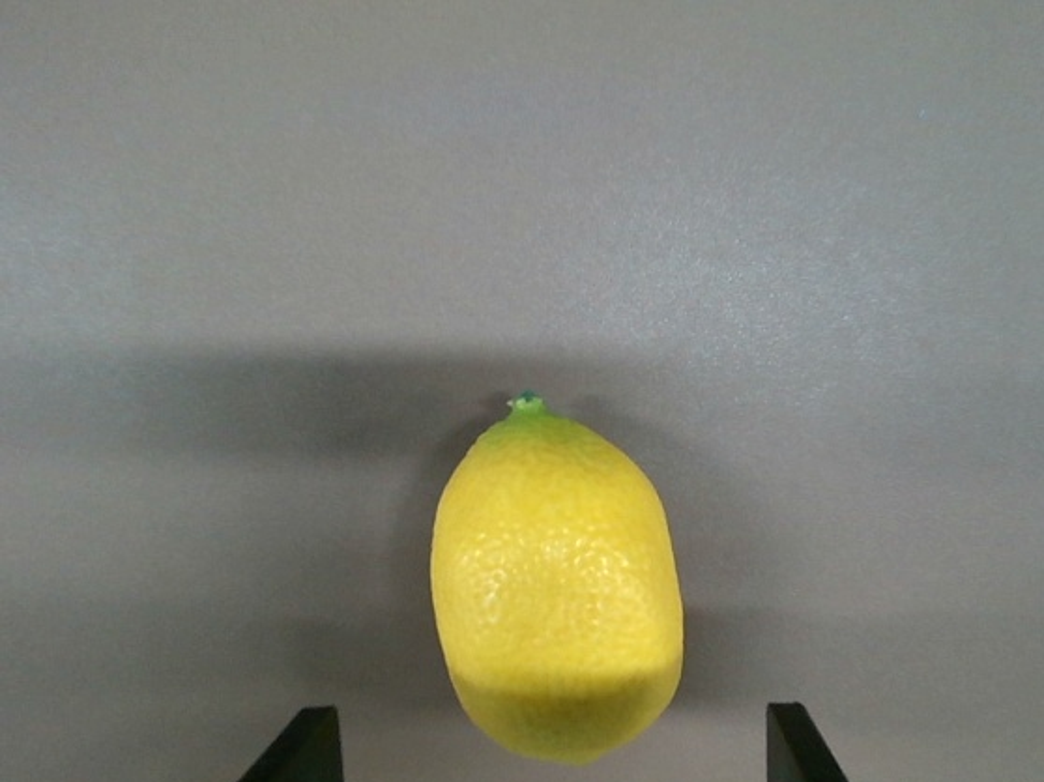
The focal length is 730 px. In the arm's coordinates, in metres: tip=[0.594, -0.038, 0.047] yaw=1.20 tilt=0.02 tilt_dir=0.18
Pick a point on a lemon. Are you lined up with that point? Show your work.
Lemon: pixel (556, 579)
Where the gripper would land: (555, 715)
Error right in the image ≈ 0.001 m
Error up in the image ≈ 0.033 m
Image right, in the arm's axes = (cos(yaw), sin(yaw)) = (cos(1.20), sin(1.20)) = (0.362, 0.932)
Image up, in the arm's axes = (-sin(yaw), cos(yaw)) = (-0.932, 0.362)
Move = error right × image right + error up × image up = 0.001 × (0.362, 0.932) + 0.033 × (-0.932, 0.362) = (-0.030, 0.013) m
Target = tip + move = (0.594, -0.038) + (-0.030, 0.013) = (0.564, -0.025) m
Length of the move = √((-0.030)² + 0.013²) = 0.033 m
Lined up (within 0.02 m)? 0.033 ≥ 0.02, so no
